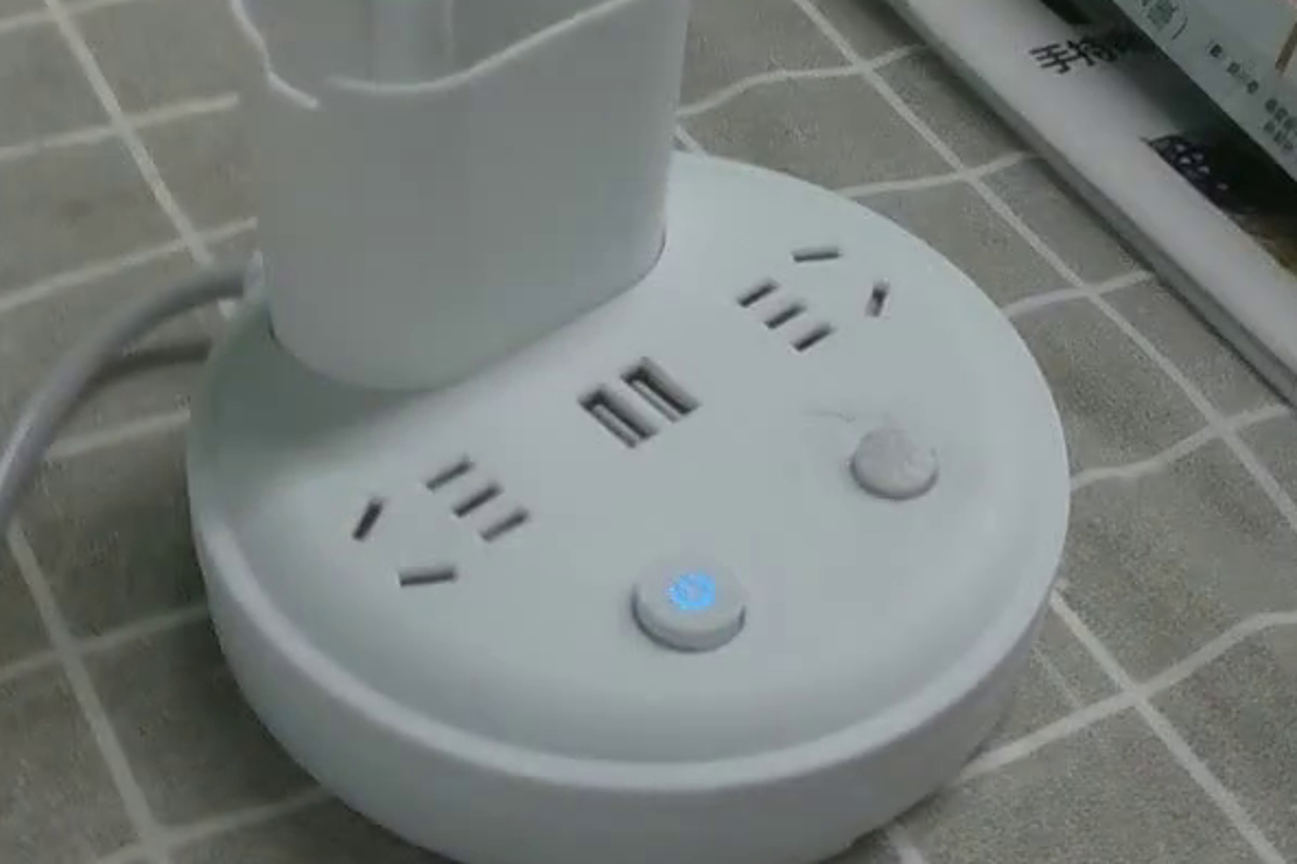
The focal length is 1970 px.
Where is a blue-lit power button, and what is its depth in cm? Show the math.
Location: (685, 596)
Endpoints: (633, 604), (744, 604)
Span in pixels = 744 - 633 = 111 px
Real span ≈ 1.5 cm
Depth = focal length · real span / span in pixels = 1970 · 1.5 / 111 = 26.6 cm
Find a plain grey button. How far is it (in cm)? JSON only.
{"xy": [900, 469], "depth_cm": 29.2}
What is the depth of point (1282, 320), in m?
0.36
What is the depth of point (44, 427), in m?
0.32
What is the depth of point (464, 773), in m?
0.26
